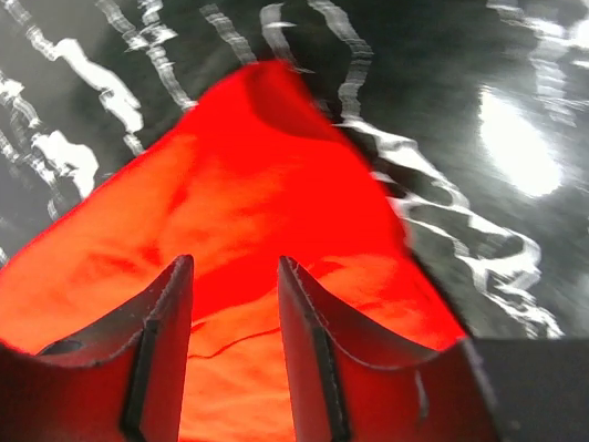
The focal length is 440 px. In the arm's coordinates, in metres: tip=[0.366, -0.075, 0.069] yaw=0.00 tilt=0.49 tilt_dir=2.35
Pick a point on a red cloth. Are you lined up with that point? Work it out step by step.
Red cloth: at (252, 181)
Spot straight below the gripper: (278, 193)
Gap right in the picture ≈ -0.012 m
Gap up in the picture ≈ 0.004 m
Picture right, in the arm's axes = (cos(yaw), sin(yaw)) = (cos(0.00), sin(0.00)) = (1.000, 0.000)
Picture up, in the arm's axes = (-sin(yaw), cos(yaw)) = (0.000, 1.000)
Move = gap right × picture right + gap up × picture up = -0.012 × (1.000, 0.000) + 0.004 × (0.000, 1.000) = (-0.012, 0.004) m
New position = tip + move = (0.366, -0.075) + (-0.012, 0.004) = (0.354, -0.071) m
Length of the move = √((-0.012)² + 0.004²) = 0.013 m
Lined up (within 0.02 m)? 0.013 < 0.02, so yes
